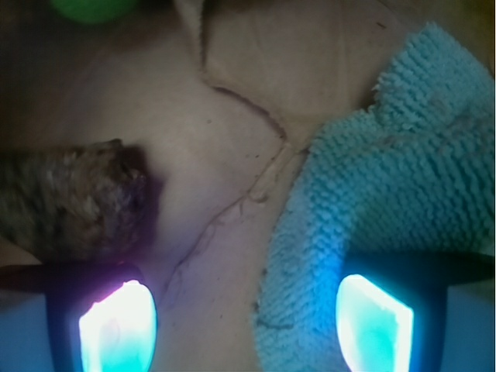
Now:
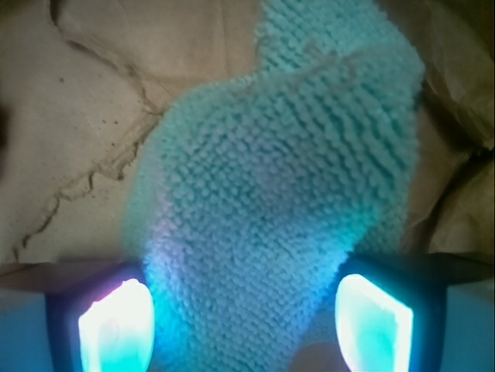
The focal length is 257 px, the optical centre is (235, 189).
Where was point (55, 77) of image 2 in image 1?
[205, 120]
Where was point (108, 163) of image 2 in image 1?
[253, 192]
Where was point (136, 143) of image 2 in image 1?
[276, 175]
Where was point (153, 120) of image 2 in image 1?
[291, 154]
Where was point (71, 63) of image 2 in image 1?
[218, 105]
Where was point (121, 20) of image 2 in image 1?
[260, 64]
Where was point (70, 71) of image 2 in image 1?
[218, 114]
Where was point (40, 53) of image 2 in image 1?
[188, 96]
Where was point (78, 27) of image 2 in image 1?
[222, 71]
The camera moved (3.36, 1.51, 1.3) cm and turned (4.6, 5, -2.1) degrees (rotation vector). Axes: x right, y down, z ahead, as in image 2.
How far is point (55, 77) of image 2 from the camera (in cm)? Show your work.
Match in image 1: (205, 120)
Lens distortion: too large to triangulate
Depth ≈ 6.5 cm
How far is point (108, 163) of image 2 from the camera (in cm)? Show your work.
Match in image 1: (253, 192)
Lens distortion: small
With the camera's turn undone = (253, 192) rotated by (-4.6, -5, 2.1) degrees = (230, 213)
Shift in x = 230 - 108 = 122 px
Pixels from centre = 230 - 235 = -5 px
Depth = (focal length · move right - pixels from centre · move ahead) / shift = (257 · 3.36 - (-5) · 1.3) / 122 = (863.52 - (-6.5)) / 122 = 870.02 / 122 = 7.1 cm
